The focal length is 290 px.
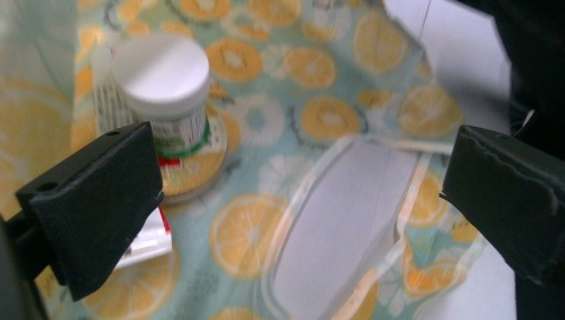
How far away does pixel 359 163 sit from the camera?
217 mm

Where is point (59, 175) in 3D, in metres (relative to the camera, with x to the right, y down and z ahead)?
(-0.045, 0.003, 0.057)

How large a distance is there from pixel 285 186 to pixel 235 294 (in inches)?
2.84

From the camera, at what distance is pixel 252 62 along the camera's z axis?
0.797 ft

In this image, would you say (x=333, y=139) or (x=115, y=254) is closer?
(x=115, y=254)

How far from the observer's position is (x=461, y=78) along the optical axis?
29.1 centimetres

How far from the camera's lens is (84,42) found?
213 millimetres

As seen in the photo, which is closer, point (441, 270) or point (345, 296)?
point (345, 296)

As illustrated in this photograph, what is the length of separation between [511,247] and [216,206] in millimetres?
148

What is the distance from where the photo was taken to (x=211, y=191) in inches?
7.23

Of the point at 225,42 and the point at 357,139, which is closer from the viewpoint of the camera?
the point at 357,139

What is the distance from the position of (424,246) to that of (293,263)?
0.093 metres

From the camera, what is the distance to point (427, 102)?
0.232 metres

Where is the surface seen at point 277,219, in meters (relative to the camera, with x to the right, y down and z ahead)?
(-0.003, 0.037, 0.181)

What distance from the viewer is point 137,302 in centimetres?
14.7

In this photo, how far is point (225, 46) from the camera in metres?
0.245

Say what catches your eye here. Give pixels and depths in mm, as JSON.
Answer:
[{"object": "small bottle", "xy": [163, 94], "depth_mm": 122}]
